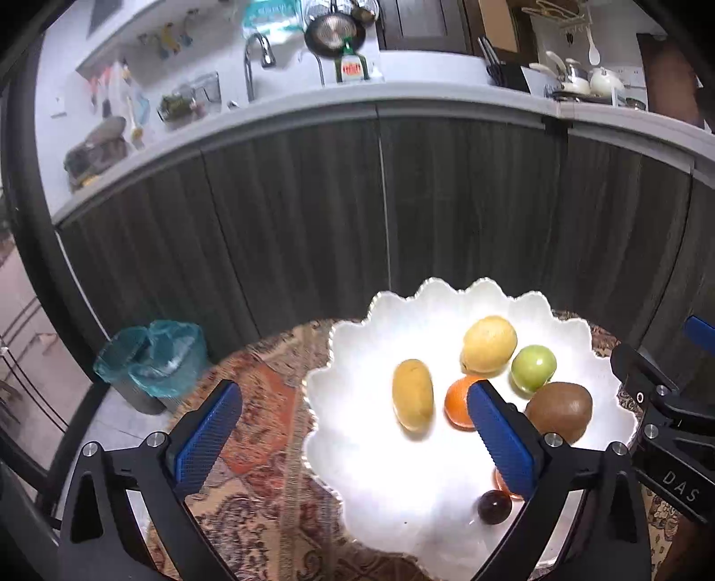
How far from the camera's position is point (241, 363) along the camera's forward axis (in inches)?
12.38

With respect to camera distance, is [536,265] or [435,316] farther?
[536,265]

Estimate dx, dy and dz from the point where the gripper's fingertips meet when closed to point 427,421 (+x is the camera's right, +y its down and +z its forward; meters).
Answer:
(0.057, 0.057, 0.066)

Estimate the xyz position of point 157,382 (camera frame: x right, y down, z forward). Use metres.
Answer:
(-0.578, 0.231, 0.628)

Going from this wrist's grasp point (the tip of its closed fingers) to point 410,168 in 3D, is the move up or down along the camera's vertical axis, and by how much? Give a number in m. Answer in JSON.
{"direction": "up", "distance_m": 0.317}

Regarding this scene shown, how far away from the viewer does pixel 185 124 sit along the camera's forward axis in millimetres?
868

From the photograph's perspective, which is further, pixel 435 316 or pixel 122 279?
pixel 122 279

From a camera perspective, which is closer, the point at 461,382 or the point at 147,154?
the point at 461,382

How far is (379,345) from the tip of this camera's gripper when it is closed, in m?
0.140

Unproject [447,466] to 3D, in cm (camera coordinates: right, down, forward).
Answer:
(7.6, 13.5, 19.0)

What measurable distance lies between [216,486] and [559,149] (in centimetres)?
85.1

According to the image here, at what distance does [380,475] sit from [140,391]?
953 millimetres

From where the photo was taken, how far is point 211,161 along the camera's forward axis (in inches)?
19.80

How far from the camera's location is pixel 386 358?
26.7 centimetres

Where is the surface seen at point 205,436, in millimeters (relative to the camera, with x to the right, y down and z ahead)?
(-48, 43, 72)

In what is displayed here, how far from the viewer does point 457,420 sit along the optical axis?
0.206 metres

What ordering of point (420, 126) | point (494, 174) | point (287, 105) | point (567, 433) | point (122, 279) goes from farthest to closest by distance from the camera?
point (122, 279) → point (494, 174) → point (420, 126) → point (287, 105) → point (567, 433)

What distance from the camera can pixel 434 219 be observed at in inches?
23.01

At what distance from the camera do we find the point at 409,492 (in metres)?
0.175

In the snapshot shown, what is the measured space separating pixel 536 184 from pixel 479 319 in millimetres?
501

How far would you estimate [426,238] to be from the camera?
2.013ft

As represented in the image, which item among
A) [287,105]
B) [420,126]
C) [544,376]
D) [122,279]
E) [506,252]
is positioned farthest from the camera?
[122,279]

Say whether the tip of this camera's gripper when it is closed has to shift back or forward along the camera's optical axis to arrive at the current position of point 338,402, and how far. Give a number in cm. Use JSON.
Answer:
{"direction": "forward", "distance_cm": 8.6}

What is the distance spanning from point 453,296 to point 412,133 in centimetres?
38.5

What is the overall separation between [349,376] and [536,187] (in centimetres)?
62.4

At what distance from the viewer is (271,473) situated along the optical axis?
20.0 centimetres

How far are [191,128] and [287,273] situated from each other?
438mm
